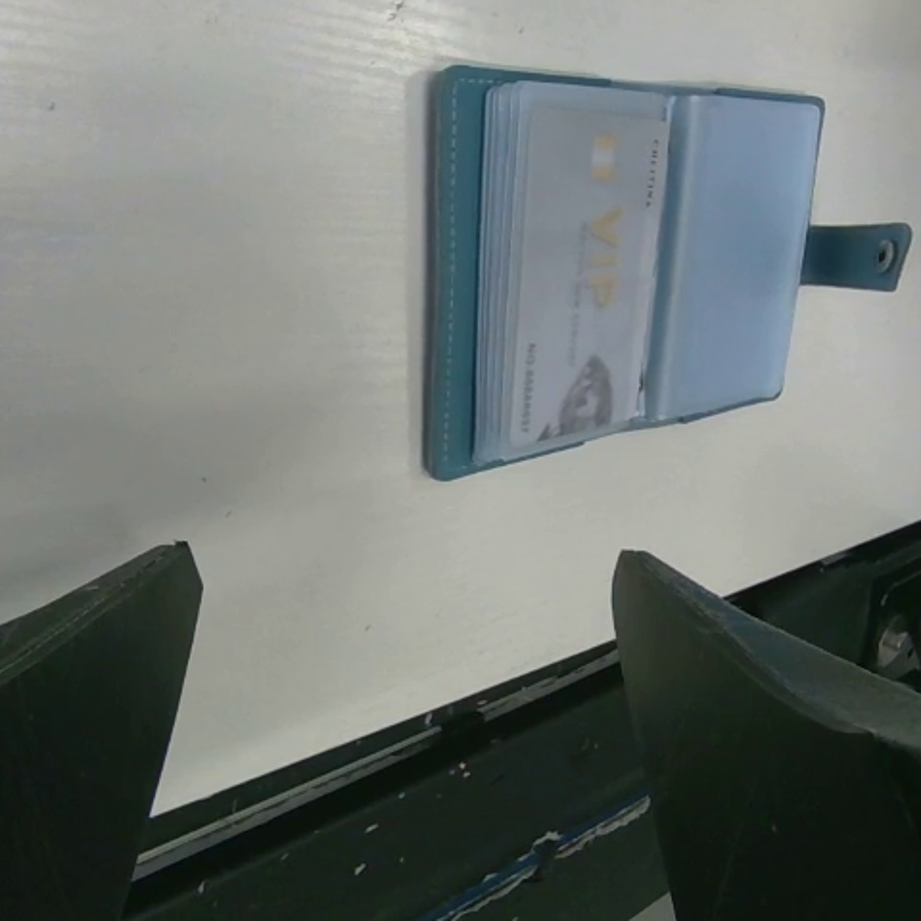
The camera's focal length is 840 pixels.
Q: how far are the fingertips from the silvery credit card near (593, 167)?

Around 12.6 cm, I'd say.

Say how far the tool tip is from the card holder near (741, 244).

About 17.7 cm.

